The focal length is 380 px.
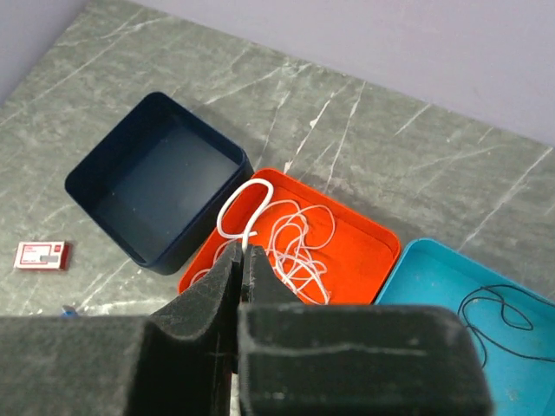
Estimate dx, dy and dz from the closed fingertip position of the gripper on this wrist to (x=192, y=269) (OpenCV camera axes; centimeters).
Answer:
(-8.4, 5.2, 27.5)

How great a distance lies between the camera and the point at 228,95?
556 mm

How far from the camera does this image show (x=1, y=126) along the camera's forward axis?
60.3cm

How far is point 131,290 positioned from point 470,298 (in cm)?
40.0

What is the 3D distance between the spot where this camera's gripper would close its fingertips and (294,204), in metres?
0.33

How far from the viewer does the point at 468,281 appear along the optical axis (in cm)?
42.0

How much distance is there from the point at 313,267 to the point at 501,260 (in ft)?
0.68

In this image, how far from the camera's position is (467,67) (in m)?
0.43

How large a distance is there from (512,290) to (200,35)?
561 mm

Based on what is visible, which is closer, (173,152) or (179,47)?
(173,152)

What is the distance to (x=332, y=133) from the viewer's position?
511mm

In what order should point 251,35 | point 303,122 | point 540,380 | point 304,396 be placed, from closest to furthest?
1. point 304,396
2. point 540,380
3. point 303,122
4. point 251,35

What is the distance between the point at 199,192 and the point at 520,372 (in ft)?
1.36

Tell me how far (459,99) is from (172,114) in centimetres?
38.4

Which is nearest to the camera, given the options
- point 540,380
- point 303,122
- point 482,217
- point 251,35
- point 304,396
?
point 304,396

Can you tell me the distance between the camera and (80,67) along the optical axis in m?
0.62

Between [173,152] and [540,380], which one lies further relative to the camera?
[173,152]

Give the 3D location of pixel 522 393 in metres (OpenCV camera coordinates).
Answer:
(0.241, 0.183, 0.378)

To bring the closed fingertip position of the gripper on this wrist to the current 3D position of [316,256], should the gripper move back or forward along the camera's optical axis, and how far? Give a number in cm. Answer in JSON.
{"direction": "forward", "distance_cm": 30.4}

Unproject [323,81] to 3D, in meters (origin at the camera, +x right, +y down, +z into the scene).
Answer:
(0.066, -0.181, 0.541)

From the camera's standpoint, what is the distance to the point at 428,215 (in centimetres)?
45.4

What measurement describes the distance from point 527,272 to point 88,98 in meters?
0.66

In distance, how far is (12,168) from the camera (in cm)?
56.9

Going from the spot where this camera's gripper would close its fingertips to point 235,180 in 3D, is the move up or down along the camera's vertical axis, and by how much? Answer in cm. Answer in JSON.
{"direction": "up", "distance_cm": 5.1}

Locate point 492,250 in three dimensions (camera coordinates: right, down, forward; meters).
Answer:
(0.242, 0.047, 0.431)

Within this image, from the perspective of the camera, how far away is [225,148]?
50.4cm
